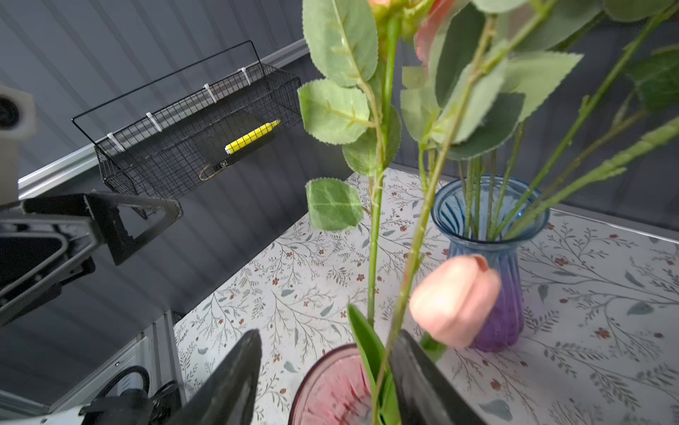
**If you were aiming the camera, would you swing it left or right to put the blue vase dead centre?**
right

**To approach the blue vase from its side facing away from the gripper, should you come in from the right or left, in the camera's view?**
right

